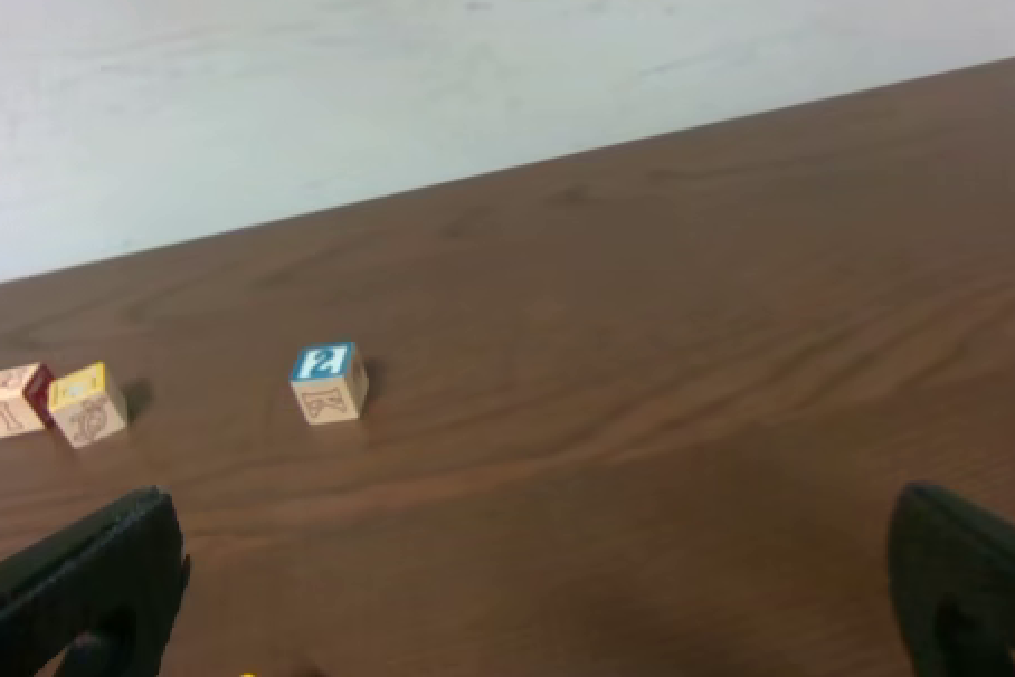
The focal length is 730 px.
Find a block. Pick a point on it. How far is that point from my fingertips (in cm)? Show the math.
Where the fingertips would meet: pixel (521, 542), depth ≈ 9.5 cm
Block: pixel (329, 376), depth ≈ 36.8 cm
Forward = object depth − fingertip depth = 36.8 − 9.5 = 27.3 cm
Right of the fingertips ≈ -9.8 cm
Down from the fingertips ≈ 1.6 cm
Total distance = √(forward² + right² + down²) = √(27.3² + (-9.8)² + 1.6²) = 29.0 cm
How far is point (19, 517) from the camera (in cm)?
36.3
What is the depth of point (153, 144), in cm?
60.1
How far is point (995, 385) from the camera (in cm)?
32.7
